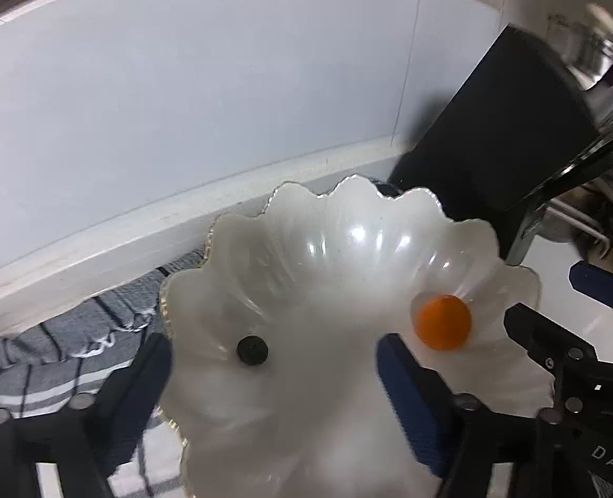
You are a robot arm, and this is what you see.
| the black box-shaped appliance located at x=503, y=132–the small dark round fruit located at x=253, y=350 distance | 25.7 centimetres |
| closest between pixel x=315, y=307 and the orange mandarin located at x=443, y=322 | the orange mandarin located at x=443, y=322 |
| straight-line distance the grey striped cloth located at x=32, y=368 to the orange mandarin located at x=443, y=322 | 34.6 centimetres |
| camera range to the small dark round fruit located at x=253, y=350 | 21.7 centimetres |
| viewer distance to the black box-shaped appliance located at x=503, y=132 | 21.2 centimetres |
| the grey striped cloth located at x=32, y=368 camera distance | 19.0 centimetres |
